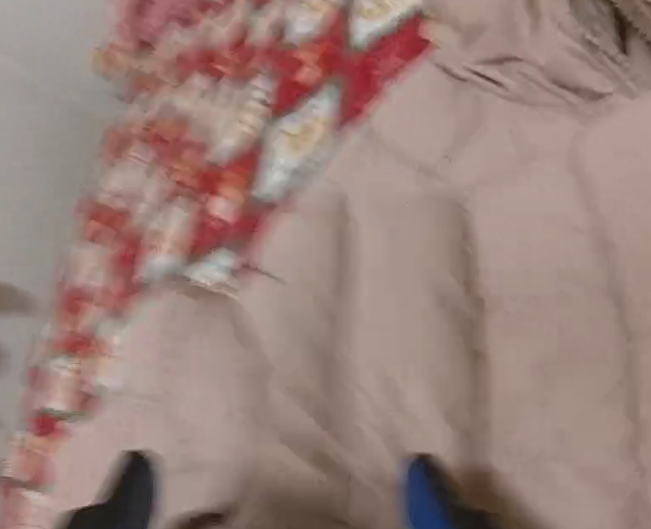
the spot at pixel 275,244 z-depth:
10 in.
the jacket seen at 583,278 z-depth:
5 in.
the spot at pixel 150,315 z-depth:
10 in.
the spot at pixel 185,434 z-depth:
8 in.
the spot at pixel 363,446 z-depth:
7 in.
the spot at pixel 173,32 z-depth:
39 in.
